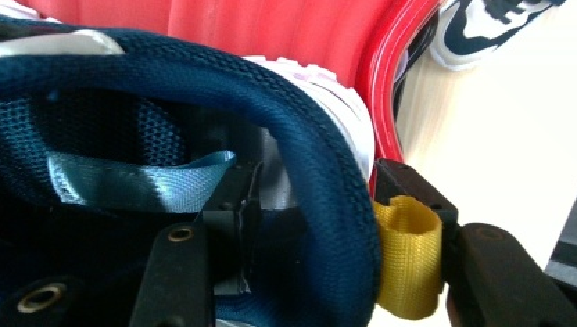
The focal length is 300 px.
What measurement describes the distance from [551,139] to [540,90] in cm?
6.5

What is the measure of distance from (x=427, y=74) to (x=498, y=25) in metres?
0.096

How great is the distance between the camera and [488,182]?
417mm

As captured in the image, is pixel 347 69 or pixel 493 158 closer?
pixel 347 69

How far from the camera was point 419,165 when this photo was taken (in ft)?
1.451

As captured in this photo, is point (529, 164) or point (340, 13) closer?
point (340, 13)

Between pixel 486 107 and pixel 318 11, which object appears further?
pixel 486 107

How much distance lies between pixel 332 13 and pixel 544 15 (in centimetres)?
38.0

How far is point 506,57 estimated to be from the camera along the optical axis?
388 millimetres

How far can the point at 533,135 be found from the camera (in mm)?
392

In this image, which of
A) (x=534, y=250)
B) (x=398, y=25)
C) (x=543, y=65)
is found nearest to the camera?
(x=398, y=25)

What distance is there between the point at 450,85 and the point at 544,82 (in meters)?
0.108

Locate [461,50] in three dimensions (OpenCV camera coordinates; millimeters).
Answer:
(209, -137, 361)

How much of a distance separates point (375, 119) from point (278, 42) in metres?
0.064

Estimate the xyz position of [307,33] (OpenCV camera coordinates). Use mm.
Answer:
(10, -66, 153)

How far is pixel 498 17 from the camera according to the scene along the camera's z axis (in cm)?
33.8

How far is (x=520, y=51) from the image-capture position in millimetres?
382

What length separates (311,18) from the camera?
0.152 m

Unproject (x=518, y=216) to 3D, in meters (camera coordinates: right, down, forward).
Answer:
(0.318, 0.074, 0.412)

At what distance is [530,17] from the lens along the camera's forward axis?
33.5cm

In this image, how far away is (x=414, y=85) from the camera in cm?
42.7

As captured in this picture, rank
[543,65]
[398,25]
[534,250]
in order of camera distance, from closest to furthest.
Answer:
[398,25], [543,65], [534,250]

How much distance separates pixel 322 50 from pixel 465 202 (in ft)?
1.258
